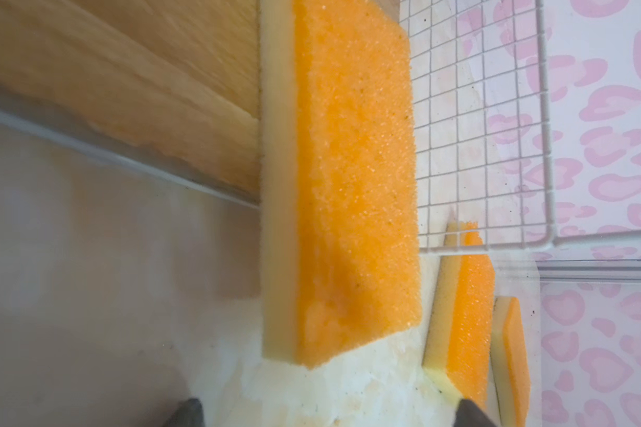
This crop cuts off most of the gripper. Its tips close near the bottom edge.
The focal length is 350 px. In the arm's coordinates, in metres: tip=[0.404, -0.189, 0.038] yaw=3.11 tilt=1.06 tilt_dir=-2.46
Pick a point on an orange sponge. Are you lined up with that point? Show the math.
Orange sponge: pixel (342, 166)
Where the gripper would land if lowered straight down: (242, 398)
Offset right in the picture ≈ 0.005 m
Offset up in the picture ≈ 0.066 m
Picture right, in the arm's axes = (cos(yaw), sin(yaw)) = (cos(3.11), sin(3.11)) = (-1.000, 0.032)
Picture up, in the arm's axes = (-sin(yaw), cos(yaw)) = (-0.032, -1.000)
Move = offset right × picture right + offset up × picture up = 0.005 × (-1.000, 0.032) + 0.066 × (-0.032, -1.000) = (-0.007, -0.066) m
Target = tip + move = (0.404, -0.189) + (-0.007, -0.066) = (0.397, -0.255) m
Length of the move = √((-0.007)² + (-0.066)²) = 0.066 m
Lined up (within 0.02 m)? 0.066 ≥ 0.02, so no
